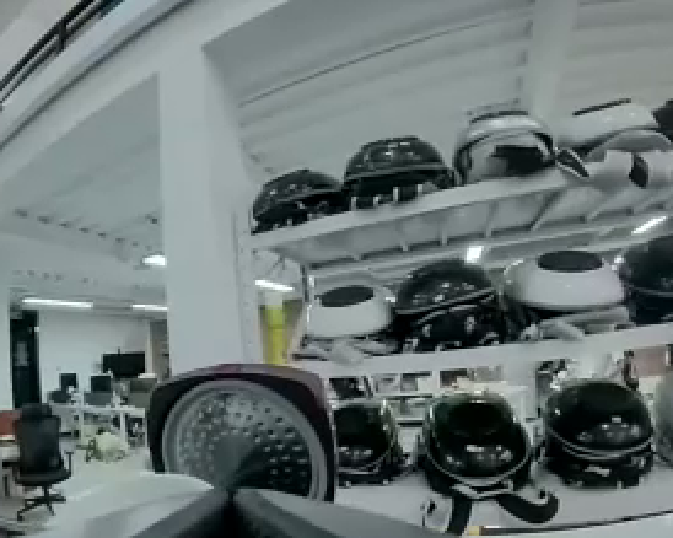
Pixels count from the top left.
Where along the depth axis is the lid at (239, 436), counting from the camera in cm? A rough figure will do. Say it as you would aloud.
Forty-four centimetres.

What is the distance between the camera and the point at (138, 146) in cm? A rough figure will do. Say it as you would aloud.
Two hundred nineteen centimetres.

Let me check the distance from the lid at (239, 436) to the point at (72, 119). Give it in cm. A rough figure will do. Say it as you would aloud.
One hundred eighty-six centimetres.

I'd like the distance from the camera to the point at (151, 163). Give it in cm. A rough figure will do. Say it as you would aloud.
Two hundred forty-three centimetres.

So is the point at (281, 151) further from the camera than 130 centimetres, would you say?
Yes.

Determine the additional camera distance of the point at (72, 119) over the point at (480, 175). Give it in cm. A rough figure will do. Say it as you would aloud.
Forty-two centimetres.

